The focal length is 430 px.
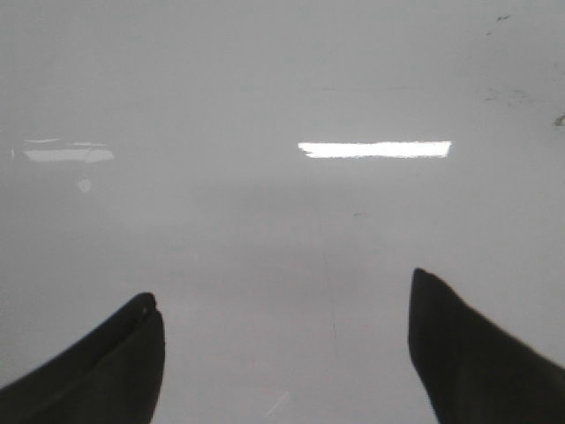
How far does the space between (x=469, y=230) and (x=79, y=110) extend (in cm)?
33.0

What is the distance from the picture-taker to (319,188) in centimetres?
34.4

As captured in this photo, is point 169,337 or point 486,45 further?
point 169,337

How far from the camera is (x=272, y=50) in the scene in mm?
346

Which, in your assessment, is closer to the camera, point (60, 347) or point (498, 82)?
point (498, 82)

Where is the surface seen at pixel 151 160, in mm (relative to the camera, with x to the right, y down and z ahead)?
(-107, -34, 362)

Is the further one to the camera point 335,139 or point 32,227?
point 32,227

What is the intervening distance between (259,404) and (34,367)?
0.646 ft

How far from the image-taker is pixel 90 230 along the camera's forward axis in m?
0.370

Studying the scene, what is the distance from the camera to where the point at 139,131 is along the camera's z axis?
1.193 feet

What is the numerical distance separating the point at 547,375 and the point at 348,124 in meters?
0.284

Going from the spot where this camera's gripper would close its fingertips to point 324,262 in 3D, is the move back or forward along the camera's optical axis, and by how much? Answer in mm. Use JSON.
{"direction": "forward", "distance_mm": 226}

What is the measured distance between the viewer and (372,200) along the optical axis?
33.9 centimetres

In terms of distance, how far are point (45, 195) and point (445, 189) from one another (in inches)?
12.99

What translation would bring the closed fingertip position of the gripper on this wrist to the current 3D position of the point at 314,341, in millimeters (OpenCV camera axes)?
(24, 77, 224)

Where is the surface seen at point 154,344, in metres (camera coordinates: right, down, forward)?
(-0.031, 0.035, 0.108)

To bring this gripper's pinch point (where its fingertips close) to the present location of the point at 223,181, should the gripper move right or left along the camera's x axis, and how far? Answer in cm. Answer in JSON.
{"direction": "left", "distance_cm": 4.9}

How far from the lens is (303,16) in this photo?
34.1 cm

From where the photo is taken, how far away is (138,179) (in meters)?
0.364

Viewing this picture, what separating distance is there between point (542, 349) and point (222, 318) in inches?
9.46

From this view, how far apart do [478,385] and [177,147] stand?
313 millimetres

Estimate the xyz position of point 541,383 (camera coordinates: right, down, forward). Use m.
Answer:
(0.041, 0.029, 0.069)

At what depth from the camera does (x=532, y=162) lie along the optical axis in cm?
32.4

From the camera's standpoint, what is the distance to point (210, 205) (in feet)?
1.167

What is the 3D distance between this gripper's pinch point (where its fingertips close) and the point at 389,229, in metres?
0.235
